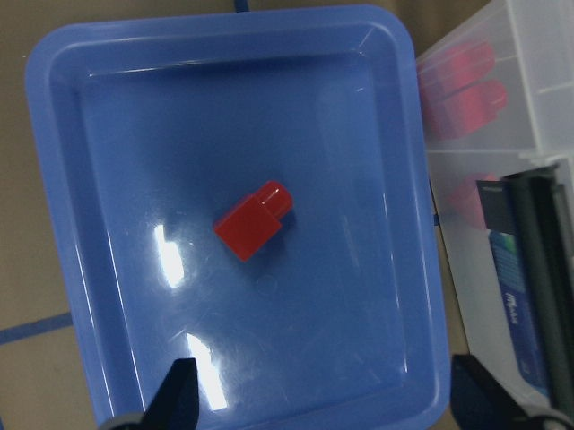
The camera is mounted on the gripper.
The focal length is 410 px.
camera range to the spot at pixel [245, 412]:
0.316 m
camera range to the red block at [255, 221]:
0.281 m
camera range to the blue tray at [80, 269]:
0.256 m
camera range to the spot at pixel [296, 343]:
0.321 m
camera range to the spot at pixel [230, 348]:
0.310 m
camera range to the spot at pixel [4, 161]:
0.266 m
